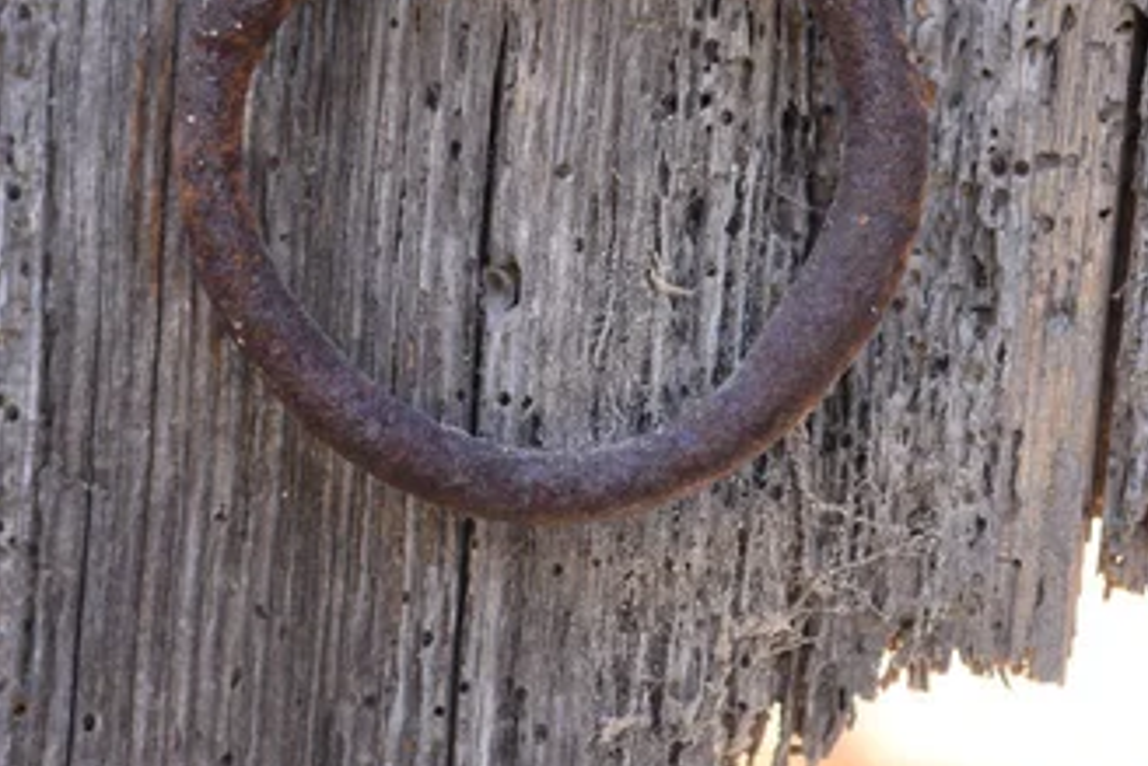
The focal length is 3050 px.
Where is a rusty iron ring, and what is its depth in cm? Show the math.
Pixel: (799, 316)
Endpoints: (183, 71), (911, 239)
Span in the image = √((911 − 183)² + (239 − 71)²) = 747 px
True span ≈ 9.1 cm
Distance = focal length × true span / span in the image = 3050 × 9.1 / 747 = 37.2 cm
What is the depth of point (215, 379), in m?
0.389
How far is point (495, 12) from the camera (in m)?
0.386
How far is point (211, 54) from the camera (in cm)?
37.0
